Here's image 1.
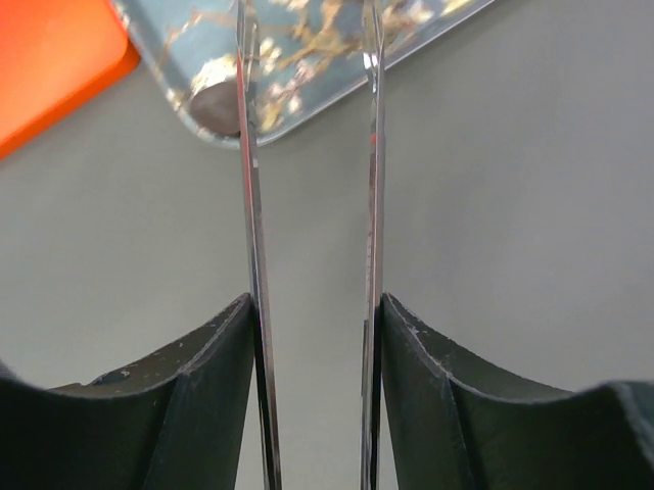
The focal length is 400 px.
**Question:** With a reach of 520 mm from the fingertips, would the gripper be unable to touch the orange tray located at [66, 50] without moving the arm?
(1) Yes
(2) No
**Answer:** 2

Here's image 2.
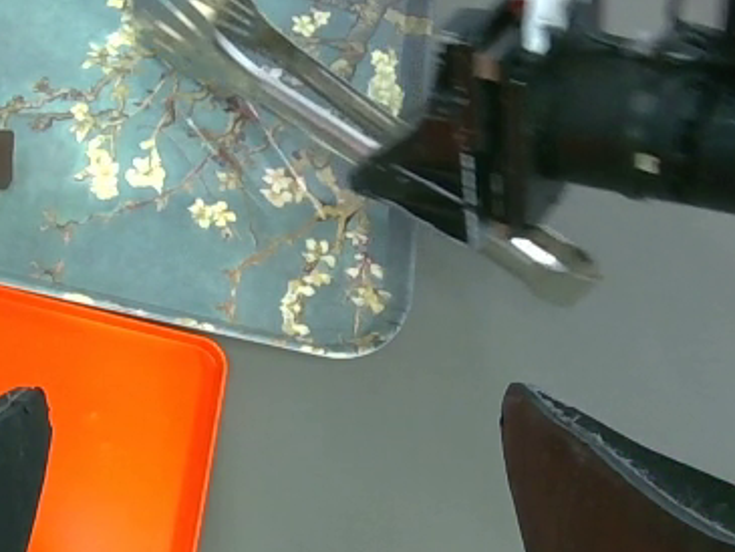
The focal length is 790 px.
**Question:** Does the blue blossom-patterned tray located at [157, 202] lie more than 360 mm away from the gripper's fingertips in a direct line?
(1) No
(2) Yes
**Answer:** 1

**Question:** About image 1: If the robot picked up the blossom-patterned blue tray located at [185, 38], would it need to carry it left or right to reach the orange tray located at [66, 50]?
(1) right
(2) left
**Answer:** 2

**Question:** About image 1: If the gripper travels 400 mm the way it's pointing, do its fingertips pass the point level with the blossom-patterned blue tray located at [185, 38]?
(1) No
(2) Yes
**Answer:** 2

